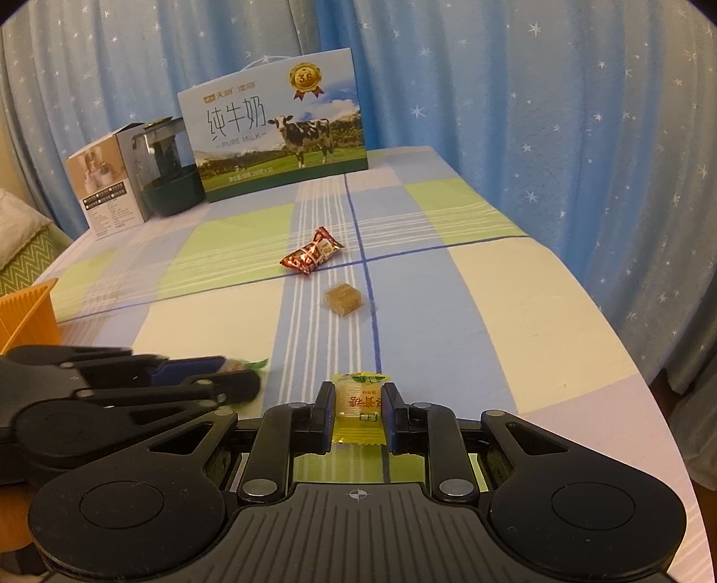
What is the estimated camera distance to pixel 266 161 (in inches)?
18.72

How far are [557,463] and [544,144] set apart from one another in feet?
2.325

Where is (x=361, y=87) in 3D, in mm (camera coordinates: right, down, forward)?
(7, -448, 568)

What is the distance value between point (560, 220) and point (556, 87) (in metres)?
0.302

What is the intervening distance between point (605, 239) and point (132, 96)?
1.375 metres

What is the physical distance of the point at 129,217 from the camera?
0.498 m

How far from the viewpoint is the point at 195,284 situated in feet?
1.028

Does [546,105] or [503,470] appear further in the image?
[546,105]

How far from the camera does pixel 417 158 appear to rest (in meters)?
0.522

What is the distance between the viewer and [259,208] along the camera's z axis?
437 millimetres

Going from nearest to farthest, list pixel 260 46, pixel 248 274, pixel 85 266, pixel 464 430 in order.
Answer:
pixel 464 430
pixel 248 274
pixel 85 266
pixel 260 46

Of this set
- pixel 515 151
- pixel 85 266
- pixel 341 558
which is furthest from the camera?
pixel 515 151

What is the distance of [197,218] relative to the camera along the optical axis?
458 mm

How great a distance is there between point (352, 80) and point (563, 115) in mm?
432

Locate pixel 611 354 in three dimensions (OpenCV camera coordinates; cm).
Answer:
(17.1, 3.0, 17.8)

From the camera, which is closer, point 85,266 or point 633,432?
point 633,432

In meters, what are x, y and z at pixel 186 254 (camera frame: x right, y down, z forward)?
(-0.210, -0.068, 0.370)

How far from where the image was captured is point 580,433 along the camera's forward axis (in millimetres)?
145

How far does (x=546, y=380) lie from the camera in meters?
0.177

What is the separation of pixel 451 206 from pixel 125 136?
560 millimetres

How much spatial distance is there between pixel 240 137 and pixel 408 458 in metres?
0.492

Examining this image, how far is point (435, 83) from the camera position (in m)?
0.542

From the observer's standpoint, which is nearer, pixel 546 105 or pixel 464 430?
pixel 464 430
